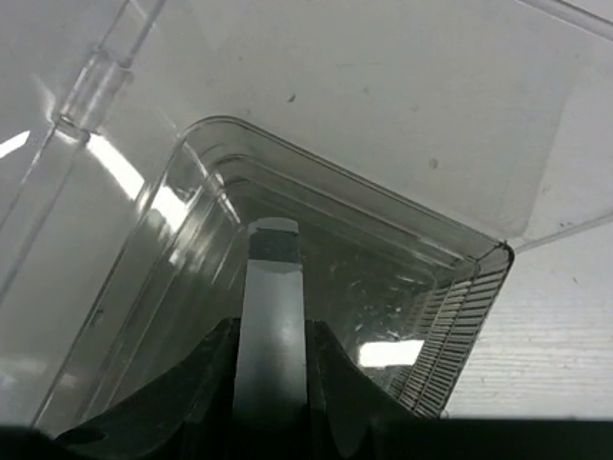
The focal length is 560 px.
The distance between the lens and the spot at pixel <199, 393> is 9.1 cm.
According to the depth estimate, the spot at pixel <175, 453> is 6.4 cm from the camera.
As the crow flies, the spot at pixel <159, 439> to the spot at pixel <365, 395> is 3.6 cm.
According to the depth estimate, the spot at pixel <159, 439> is 6.7 cm from the camera.
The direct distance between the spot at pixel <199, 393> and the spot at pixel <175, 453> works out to 2.7 cm.
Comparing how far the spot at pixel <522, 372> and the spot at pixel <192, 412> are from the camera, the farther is the spot at pixel <522, 372>.
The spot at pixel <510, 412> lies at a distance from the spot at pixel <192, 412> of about 38.3 cm.
